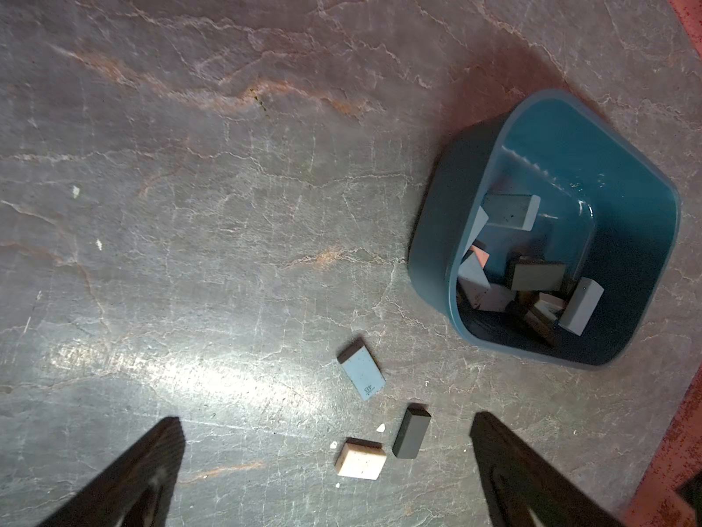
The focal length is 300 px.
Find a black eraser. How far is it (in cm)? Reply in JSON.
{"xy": [416, 420], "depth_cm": 28.2}
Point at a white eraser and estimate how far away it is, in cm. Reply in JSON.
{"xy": [360, 462], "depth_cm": 26.7}
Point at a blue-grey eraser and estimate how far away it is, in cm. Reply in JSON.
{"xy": [360, 368], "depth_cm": 24.6}
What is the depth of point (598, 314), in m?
0.30
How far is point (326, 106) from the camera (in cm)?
20.2
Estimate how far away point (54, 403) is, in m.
0.18
